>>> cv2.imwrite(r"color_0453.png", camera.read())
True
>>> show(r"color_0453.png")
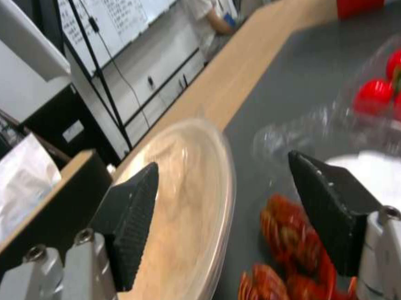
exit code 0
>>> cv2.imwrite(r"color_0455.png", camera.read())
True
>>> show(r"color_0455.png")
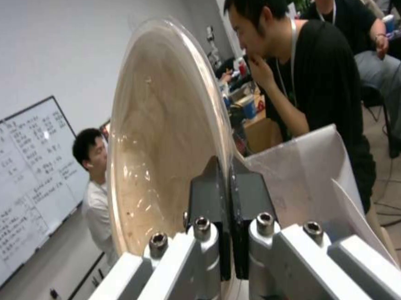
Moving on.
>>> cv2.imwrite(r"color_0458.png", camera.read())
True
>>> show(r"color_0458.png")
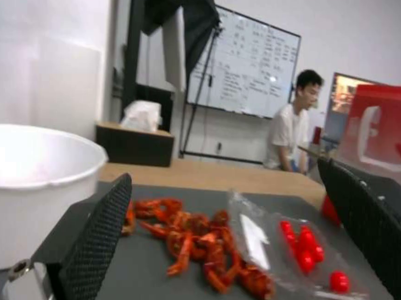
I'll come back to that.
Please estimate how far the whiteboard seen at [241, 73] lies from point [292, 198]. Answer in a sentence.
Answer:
Taking depth into account, the whiteboard seen at [241, 73] and point [292, 198] are 220.5 centimeters apart.
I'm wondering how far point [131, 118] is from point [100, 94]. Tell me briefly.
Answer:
Going straight from point [100, 94] to point [131, 118] covers 10.5 centimeters.
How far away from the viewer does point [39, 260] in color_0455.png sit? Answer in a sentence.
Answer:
Measured from the camera, point [39, 260] in color_0455.png is 208.2 centimeters away.
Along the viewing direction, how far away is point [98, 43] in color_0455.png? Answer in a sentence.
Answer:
Point [98, 43] in color_0455.png appears at a camera distance of 304.2 centimeters.
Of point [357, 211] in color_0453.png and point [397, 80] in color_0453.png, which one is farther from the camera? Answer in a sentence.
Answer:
Comparing how far point [397, 80] in color_0453.png and point [357, 211] in color_0453.png are from the camera, the farther is point [397, 80] in color_0453.png.
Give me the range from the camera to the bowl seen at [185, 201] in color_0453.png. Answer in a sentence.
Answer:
The bowl seen at [185, 201] in color_0453.png sits 24.7 centimeters from the camera.
